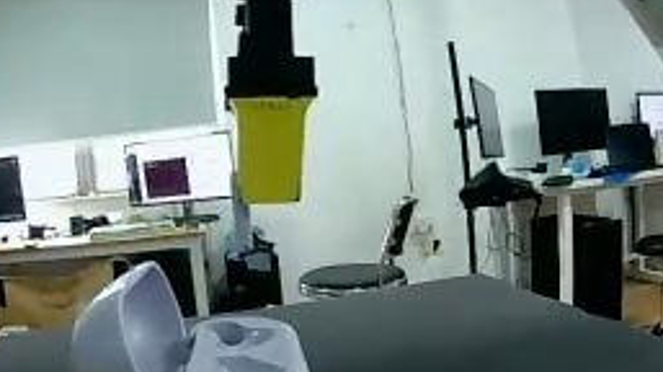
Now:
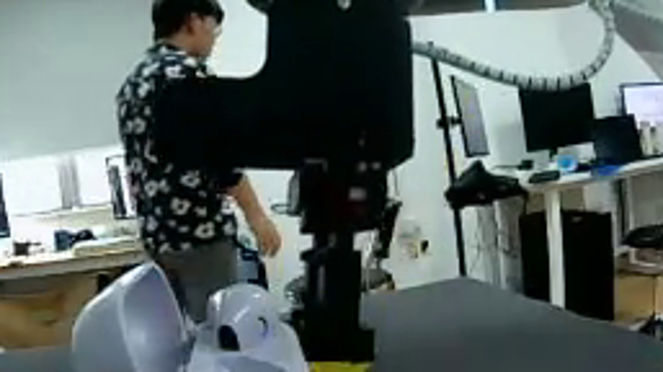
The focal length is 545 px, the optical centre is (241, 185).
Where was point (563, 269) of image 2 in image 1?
[572, 272]
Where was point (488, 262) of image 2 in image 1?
[499, 262]
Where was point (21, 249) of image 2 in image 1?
[37, 232]
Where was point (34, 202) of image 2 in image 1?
[51, 187]
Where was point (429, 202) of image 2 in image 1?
[443, 202]
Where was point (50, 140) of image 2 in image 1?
[68, 126]
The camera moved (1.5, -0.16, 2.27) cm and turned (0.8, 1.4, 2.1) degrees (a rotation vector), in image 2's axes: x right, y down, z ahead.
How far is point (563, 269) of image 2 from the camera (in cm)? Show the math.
Match in image 1: (572, 272)
Lens distortion: too large to triangulate
Depth by eye ~ 216.7 cm
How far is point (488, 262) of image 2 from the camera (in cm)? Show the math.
Match in image 1: (499, 262)
Lens distortion: too large to triangulate
Depth by eye ~ 271.7 cm
